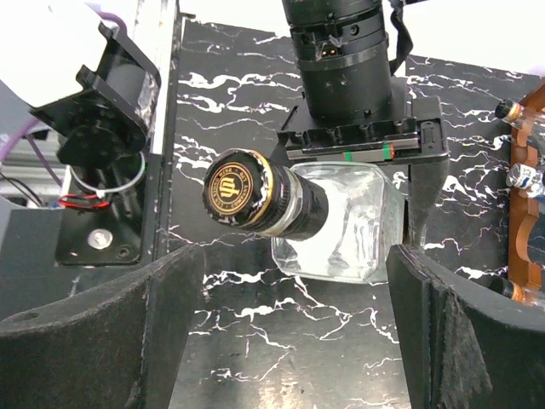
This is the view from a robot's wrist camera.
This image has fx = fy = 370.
Q1. From the wrist camera view, how far is the gold logo near column 231, row 183 from the fingertips? Give it in cm. Digits only.
A1. 4.1

Q2. Which way is the wine bottle near column 326, row 206 from the gripper, left or right?
A2. right

Q3. How far ahead of the fingertips, in the direction they point, is the wine bottle near column 326, row 206? Give it in cm. Digits only.
A3. 3.0

